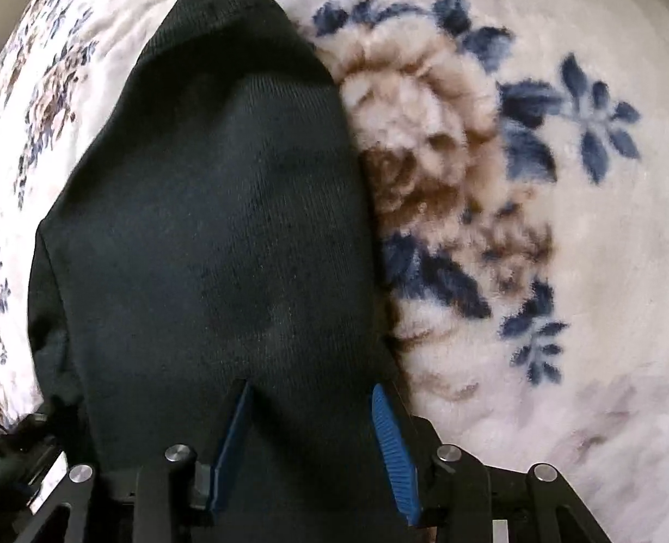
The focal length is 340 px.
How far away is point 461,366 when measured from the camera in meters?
0.14

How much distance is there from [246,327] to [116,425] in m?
0.13

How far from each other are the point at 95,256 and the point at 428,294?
212 mm

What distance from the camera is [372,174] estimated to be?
0.15 meters

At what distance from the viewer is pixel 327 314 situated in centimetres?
14.1

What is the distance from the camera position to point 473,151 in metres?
0.14

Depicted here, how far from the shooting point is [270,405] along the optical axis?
142 millimetres

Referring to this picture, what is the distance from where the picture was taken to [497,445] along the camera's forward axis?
5.32 inches

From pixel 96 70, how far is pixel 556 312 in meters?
0.43

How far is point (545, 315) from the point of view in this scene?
128mm

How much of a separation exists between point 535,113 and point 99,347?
0.29 meters

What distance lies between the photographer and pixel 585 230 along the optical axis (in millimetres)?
119

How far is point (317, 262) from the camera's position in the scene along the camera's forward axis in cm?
14.3

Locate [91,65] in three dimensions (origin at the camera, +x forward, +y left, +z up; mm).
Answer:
(242, 257, 237)

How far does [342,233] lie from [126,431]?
0.19 meters

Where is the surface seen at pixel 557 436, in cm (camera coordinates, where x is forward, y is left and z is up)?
(12.4, -11.3, -7.8)

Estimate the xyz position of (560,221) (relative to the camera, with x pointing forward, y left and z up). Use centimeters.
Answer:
(12.4, -10.0, 2.4)

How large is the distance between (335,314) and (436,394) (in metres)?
0.06
